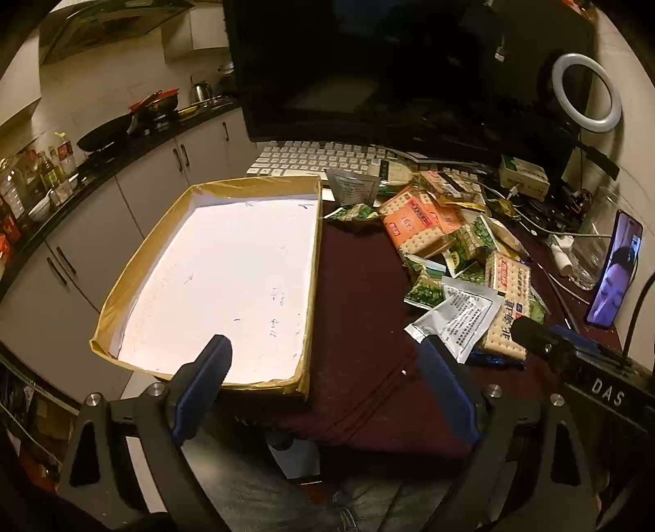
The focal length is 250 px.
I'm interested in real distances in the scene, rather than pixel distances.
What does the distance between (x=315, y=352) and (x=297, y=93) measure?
44.3cm

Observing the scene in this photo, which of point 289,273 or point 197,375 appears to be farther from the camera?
point 289,273

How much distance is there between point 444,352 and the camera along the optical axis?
0.091 metres

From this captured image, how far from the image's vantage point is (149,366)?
188mm

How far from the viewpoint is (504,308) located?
0.619 feet

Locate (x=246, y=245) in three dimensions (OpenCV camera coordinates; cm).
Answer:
(-10.0, -3.2, 31.0)

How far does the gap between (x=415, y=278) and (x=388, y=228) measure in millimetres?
85

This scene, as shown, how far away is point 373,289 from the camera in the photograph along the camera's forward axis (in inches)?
10.04

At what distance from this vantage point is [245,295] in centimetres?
25.2

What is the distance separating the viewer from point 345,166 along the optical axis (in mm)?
402

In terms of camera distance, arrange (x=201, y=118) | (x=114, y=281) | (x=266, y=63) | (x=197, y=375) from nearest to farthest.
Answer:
(x=197, y=375)
(x=266, y=63)
(x=114, y=281)
(x=201, y=118)

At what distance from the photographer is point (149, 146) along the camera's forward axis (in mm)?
772

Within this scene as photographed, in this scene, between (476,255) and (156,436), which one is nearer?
(156,436)

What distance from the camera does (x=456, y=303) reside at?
205 millimetres

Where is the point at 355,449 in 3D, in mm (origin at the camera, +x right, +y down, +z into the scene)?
(22, 132, 149)

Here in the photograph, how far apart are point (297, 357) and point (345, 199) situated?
0.225 meters

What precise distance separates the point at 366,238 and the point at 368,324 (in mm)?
126
